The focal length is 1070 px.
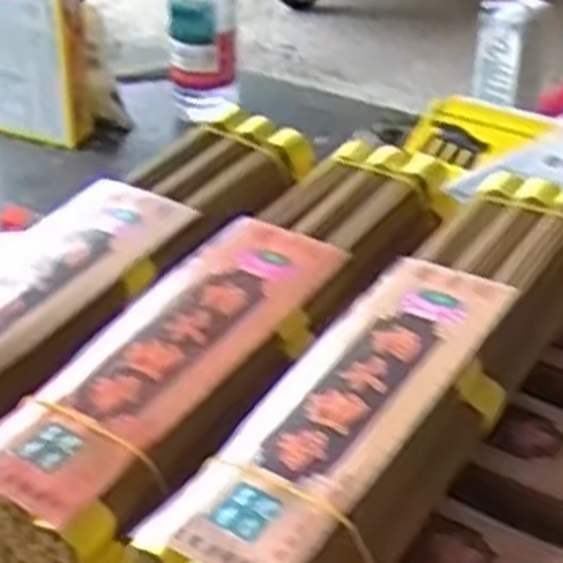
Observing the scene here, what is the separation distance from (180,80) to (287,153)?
431 millimetres

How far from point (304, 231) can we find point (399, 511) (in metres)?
0.18

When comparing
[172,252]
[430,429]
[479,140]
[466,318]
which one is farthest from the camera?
[479,140]

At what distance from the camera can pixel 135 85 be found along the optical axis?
103.9 centimetres

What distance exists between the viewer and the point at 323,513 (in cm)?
37.5

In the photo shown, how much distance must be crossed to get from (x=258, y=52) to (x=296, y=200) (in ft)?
5.90

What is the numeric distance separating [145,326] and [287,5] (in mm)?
2200

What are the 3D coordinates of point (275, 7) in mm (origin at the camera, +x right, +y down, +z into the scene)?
(-15, -652, 2603)

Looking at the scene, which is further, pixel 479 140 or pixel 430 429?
pixel 479 140

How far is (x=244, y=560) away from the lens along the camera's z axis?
356 mm

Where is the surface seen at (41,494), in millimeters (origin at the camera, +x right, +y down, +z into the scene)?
(-85, 76, 378)

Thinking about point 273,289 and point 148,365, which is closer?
point 148,365

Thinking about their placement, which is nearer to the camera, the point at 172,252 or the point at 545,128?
the point at 172,252

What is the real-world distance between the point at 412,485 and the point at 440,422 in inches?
1.28

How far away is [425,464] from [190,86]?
2.080 ft

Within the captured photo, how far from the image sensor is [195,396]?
0.43m

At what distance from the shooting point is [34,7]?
3.002 ft

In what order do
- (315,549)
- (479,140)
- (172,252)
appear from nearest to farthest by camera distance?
(315,549) < (172,252) < (479,140)

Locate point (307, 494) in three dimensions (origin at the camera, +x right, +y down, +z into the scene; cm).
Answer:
(0.9, 7.7, 38.3)

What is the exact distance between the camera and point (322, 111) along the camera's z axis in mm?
1009

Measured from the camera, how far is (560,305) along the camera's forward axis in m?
0.52

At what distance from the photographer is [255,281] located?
495 millimetres

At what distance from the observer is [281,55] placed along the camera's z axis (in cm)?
230.8
